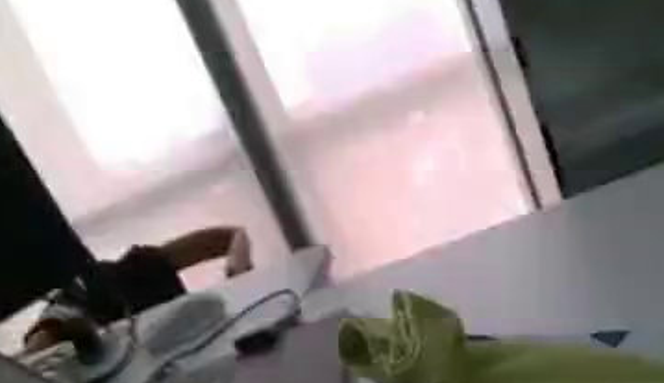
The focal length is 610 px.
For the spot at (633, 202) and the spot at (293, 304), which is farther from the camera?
the spot at (293, 304)

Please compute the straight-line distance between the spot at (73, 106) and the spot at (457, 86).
approximately 1.15 m

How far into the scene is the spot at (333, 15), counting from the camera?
approximately 1.72 m

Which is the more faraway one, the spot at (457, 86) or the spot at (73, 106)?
the spot at (73, 106)

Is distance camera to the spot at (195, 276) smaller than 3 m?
yes

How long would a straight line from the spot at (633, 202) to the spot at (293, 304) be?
approximately 0.35 m

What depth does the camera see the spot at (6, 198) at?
approximately 0.87 m

